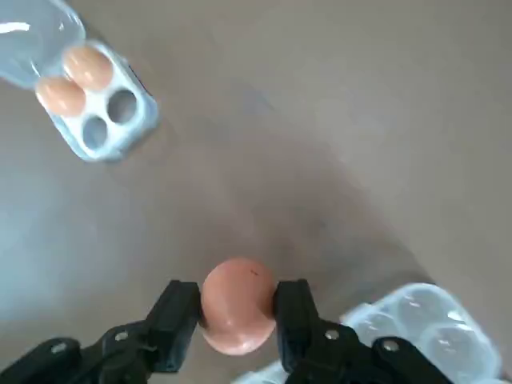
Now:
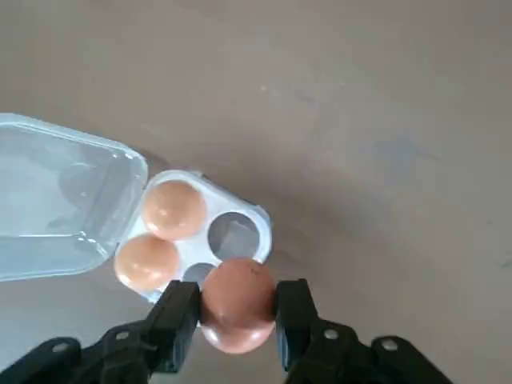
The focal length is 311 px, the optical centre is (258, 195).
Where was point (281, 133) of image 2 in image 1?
[187, 55]
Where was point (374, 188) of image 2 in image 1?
[230, 118]
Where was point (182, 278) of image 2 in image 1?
[81, 120]
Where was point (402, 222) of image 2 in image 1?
[239, 150]
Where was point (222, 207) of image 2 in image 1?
[123, 83]
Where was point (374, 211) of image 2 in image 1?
[224, 134]
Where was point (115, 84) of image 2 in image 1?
out of view
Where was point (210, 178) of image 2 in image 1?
[132, 67]
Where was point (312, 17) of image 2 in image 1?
out of view
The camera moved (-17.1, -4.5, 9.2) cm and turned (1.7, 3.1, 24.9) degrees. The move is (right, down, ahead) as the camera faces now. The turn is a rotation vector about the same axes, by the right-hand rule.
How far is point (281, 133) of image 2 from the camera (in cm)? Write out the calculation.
Match in image 1: (187, 55)
Lens distortion: small
Corrected for the turn = (187, 55) rotated by (-1.7, -3.1, -24.9) degrees = (119, 110)
Disparity in x = 119 - 281 = -162 px
Pixels from centre = 119 - 258 = -139 px
Depth = (focal length * move right - pixels from centre * move ahead) / disparity = (311 * (-17.1) - (-139) * 9.2) / (-162) = (-5318.1 - (-1278.8)) / (-162) = -4039.3 / (-162) = 24.9 cm
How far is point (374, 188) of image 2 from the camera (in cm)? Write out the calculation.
Match in image 1: (230, 118)
Lens distortion: small
Corrected for the turn = (230, 118) rotated by (-1.7, -3.1, -24.9) degrees = (186, 149)
Disparity in x = 186 - 374 = -188 px
Pixels from centre = 186 - 258 = -72 px
Depth = (focal length * move right - pixels from centre * move ahead) / disparity = (311 * (-17.1) - (-72) * 9.2) / (-188) = (-5318.1 - (-662.4)) / (-188) = -4655.7 / (-188) = 24.8 cm
